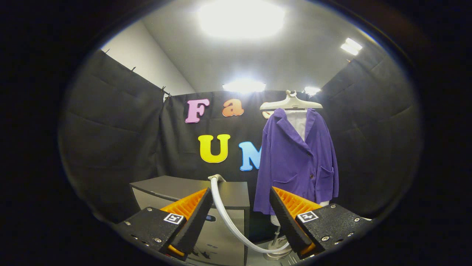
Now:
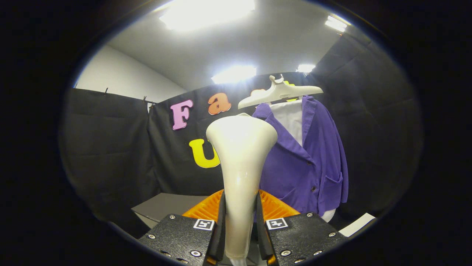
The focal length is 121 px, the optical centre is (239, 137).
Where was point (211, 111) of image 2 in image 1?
[224, 112]
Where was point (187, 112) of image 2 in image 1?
[203, 109]
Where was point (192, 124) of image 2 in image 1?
[205, 121]
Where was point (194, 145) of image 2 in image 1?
[202, 139]
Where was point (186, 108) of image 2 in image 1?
[202, 105]
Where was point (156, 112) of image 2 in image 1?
[172, 103]
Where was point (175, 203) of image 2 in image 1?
[182, 183]
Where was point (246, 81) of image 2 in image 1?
[260, 93]
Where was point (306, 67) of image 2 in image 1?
[312, 90]
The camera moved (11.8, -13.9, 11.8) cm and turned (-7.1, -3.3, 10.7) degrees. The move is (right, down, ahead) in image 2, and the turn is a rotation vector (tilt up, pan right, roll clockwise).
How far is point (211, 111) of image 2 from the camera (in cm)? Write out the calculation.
Same point in image 1: (224, 112)
Lens distortion: too large to triangulate
Estimated depth ≈ 110.7 cm
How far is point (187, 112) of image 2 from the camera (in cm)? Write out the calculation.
Same point in image 1: (203, 109)
Lens distortion: too large to triangulate
Estimated depth ≈ 110.9 cm
